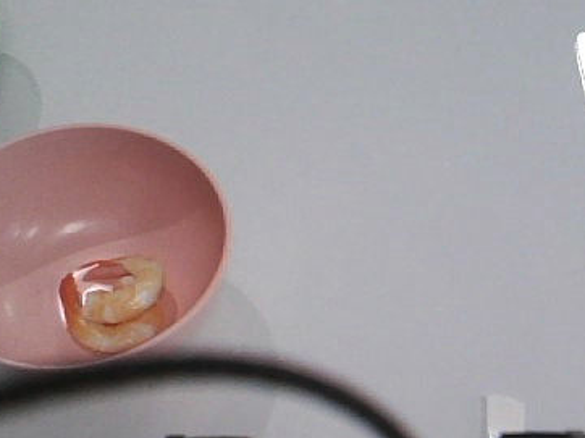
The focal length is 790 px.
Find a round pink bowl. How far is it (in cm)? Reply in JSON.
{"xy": [60, 199], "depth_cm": 40.4}
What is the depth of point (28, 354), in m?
0.369
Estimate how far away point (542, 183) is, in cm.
47.7
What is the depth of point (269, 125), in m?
0.484
